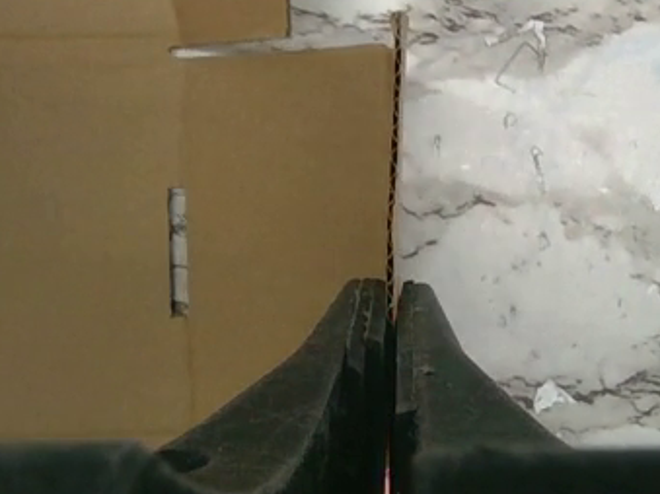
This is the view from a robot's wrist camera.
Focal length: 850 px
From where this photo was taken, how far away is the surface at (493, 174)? 20.4cm
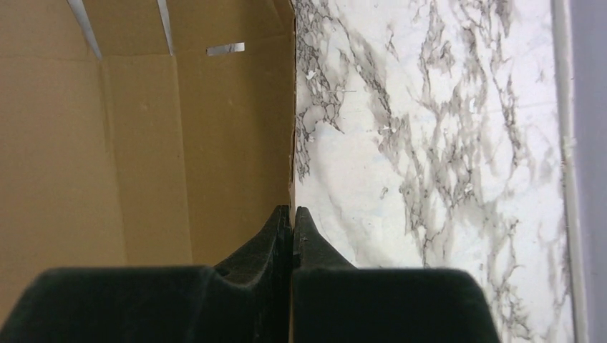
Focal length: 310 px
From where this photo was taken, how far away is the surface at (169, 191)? 20.5cm
